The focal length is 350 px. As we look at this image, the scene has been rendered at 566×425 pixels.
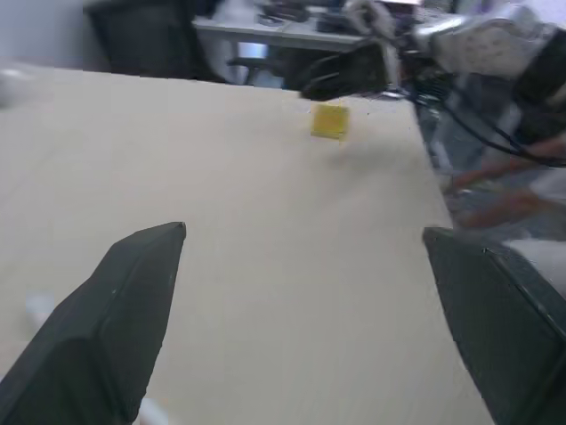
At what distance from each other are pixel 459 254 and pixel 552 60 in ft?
1.196

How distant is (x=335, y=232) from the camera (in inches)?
13.26

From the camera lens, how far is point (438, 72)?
40.2 cm

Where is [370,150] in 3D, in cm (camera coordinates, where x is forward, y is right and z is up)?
(47.2, 11.7, 8.4)

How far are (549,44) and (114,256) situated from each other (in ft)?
1.383

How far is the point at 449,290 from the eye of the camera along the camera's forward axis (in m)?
0.086

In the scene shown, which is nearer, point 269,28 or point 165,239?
point 165,239

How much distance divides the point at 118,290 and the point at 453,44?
42.2cm

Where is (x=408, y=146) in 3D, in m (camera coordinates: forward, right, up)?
(0.485, 0.173, 0.091)

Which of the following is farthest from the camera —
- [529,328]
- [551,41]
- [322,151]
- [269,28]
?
[269,28]

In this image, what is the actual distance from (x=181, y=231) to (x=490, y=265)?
3.01 inches

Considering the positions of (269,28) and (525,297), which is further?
(269,28)

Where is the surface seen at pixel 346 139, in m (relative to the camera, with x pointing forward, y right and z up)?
(0.492, 0.089, 0.102)

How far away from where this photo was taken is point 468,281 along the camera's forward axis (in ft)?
0.256

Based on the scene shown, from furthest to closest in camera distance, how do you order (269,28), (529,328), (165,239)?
(269,28), (165,239), (529,328)

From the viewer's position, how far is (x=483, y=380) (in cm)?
7.1

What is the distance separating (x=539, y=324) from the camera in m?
0.060

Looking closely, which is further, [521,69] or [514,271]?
[521,69]

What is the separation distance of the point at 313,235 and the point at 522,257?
0.857ft

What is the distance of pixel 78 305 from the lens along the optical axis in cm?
6.1

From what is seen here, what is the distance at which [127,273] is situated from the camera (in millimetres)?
67

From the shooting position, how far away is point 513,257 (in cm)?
7.3

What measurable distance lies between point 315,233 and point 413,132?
282 millimetres
